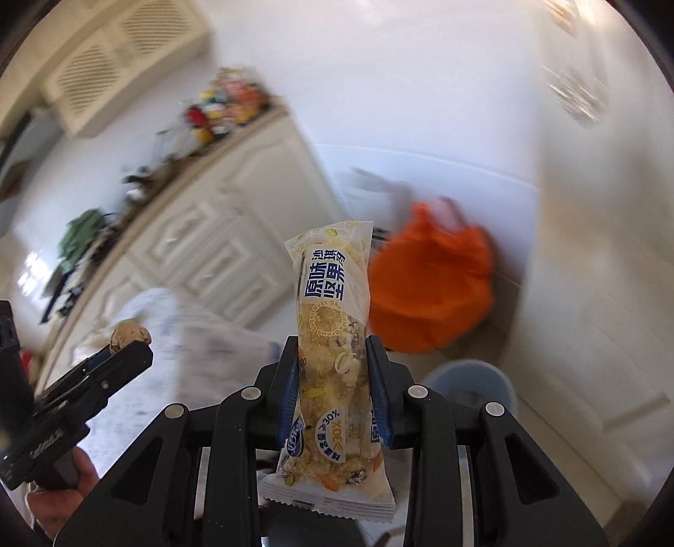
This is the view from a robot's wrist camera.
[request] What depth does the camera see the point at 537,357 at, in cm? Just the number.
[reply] 41.4
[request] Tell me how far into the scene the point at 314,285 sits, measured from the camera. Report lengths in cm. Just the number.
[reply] 12.6
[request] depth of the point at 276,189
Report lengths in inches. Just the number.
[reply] 38.6
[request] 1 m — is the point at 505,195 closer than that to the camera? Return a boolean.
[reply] True
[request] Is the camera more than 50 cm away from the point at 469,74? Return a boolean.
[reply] False
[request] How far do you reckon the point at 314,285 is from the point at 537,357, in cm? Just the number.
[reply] 56.8
